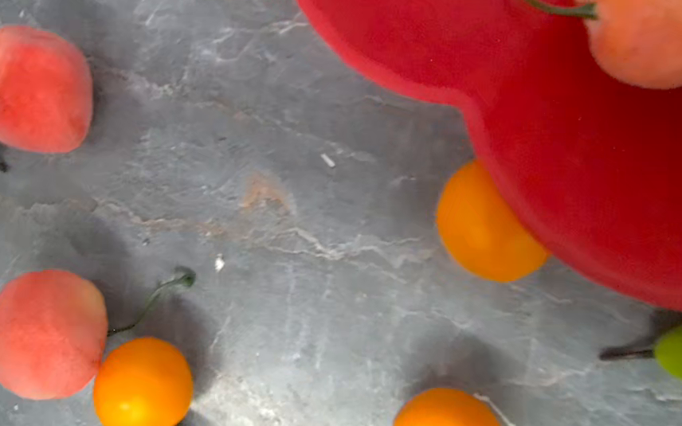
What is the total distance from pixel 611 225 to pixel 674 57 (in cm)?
4.1

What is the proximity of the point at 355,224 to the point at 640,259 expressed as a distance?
3.25 inches

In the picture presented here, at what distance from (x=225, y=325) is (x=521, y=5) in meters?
0.137

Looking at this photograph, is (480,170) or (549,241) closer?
(549,241)

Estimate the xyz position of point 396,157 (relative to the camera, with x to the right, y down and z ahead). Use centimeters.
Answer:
(1.7, -1.7, 18.0)

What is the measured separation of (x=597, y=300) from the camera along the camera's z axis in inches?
6.87

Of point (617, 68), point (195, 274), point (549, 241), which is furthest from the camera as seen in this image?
point (195, 274)

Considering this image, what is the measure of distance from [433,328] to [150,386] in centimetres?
9.3

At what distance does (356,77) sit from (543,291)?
3.40 inches

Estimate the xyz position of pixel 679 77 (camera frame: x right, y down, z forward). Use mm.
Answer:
(80, -31, 140)

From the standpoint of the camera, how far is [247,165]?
187mm

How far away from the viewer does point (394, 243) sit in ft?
0.596

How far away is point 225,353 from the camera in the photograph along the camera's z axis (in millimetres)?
193

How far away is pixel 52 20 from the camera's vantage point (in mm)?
195

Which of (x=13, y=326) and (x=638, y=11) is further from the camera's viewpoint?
(x=13, y=326)

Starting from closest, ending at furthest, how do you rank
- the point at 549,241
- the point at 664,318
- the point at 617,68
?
the point at 549,241, the point at 617,68, the point at 664,318

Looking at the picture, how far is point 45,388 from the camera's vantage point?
0.539 ft

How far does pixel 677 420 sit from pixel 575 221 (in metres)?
0.084

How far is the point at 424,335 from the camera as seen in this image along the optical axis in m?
0.182

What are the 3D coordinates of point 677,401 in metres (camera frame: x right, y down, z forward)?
(0.096, 0.051, 0.173)

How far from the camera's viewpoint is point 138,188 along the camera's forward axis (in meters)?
0.194

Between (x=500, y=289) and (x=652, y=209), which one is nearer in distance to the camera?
(x=652, y=209)

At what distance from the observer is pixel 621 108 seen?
15.4cm
